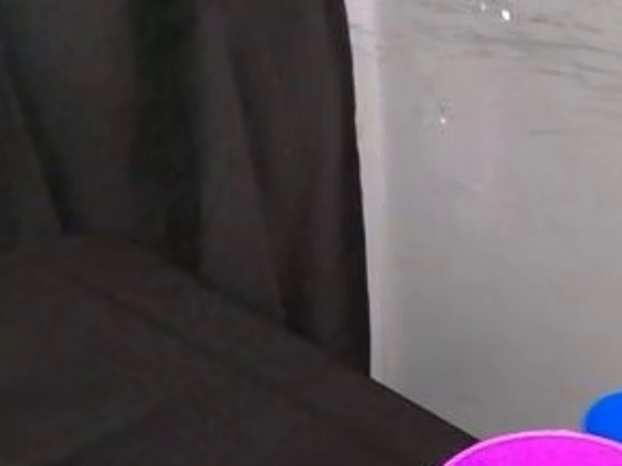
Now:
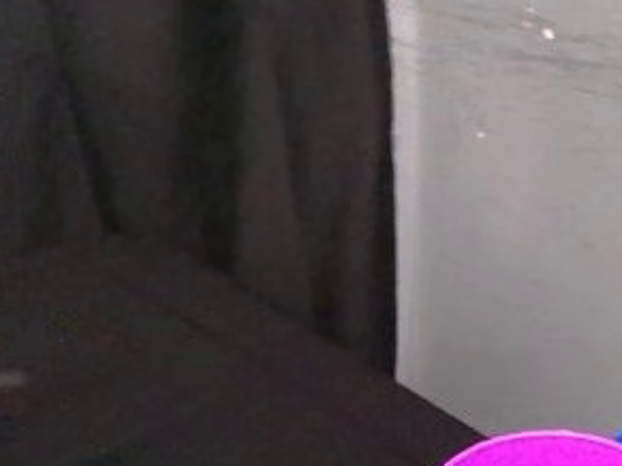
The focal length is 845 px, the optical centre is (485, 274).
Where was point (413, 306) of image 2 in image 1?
[385, 296]
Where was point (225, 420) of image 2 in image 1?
[185, 417]
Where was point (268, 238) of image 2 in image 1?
[233, 232]
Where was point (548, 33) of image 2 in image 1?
[505, 14]
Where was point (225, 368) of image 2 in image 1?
[186, 365]
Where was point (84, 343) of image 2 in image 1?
[42, 345]
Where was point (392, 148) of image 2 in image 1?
[355, 137]
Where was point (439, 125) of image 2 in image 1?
[402, 111]
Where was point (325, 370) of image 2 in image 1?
[288, 363]
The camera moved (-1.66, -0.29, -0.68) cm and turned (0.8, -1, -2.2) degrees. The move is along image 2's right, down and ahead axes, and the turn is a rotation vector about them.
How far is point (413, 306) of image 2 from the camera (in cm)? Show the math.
Match in image 1: (385, 296)
Lens distortion: small
Without the rotation = (385, 296) rotated by (-0.8, 1, 2.2) degrees = (399, 304)
Shift in x = 399 − 413 = -14 px
Pixels from centre = 399 − 485 = -86 px
Depth = (focal length × move right − pixels from centre × move ahead) ÷ shift = (845 × (-1.66) − (-86) × (-0.68)) ÷ (-14) = (-1402.7 − 58.48) ÷ (-14) = -1461.18 ÷ (-14) = 104.4 cm
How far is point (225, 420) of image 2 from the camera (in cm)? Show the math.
Match in image 1: (185, 417)
Lens distortion: small
Without the rotation = (185, 417) rotated by (-0.8, 1, 2.2) degrees = (195, 417)
Shift in x = 195 − 225 = -30 px
Pixels from centre = 195 − 485 = -290 px
Depth = (focal length × move right − pixels from centre × move ahead) ÷ shift = (845 × (-1.66) − (-290) × (-0.68)) ÷ (-30) = (-1402.7 − 197.2) ÷ (-30) = -1599.9 ÷ (-30) = 53.3 cm
